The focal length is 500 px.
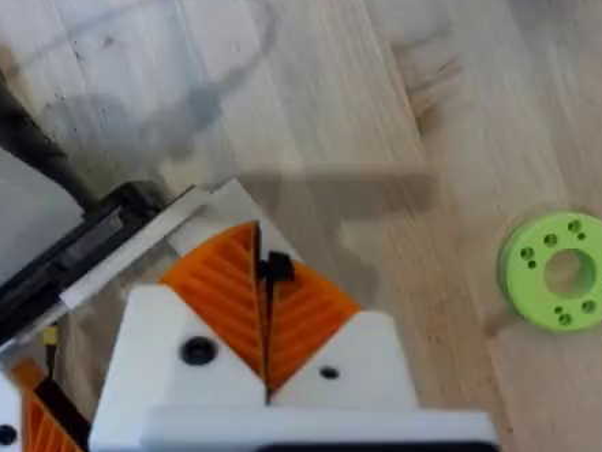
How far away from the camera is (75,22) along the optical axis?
362 mm

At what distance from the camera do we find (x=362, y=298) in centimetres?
39.4

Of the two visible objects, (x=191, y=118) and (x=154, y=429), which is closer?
(x=154, y=429)

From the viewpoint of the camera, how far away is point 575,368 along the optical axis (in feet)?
1.339

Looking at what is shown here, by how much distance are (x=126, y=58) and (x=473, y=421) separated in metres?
0.350

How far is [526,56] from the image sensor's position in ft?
1.263

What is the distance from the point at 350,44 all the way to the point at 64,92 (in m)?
0.218

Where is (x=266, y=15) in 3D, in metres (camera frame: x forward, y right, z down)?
(0.370, -0.026, -0.156)

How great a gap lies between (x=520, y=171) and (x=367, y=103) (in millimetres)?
126

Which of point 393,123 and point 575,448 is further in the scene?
point 575,448

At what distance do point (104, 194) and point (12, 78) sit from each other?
11.2 cm

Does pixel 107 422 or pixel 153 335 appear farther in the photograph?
pixel 153 335

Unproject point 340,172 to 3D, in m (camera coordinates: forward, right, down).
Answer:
(0.384, 0.029, -0.041)

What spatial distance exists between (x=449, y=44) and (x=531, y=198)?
0.131 meters

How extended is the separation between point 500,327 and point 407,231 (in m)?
0.104

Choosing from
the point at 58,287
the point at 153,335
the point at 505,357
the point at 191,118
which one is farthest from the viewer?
the point at 505,357

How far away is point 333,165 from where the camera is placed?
383 mm

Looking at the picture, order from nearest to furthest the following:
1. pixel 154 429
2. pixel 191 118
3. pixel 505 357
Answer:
pixel 154 429 → pixel 191 118 → pixel 505 357

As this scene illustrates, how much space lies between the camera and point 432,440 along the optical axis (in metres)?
0.106

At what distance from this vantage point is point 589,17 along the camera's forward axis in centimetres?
38.5

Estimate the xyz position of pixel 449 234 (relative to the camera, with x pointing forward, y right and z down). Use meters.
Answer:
(0.393, 0.112, 0.006)

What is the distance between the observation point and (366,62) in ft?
1.239

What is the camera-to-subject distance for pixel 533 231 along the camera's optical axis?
376 mm
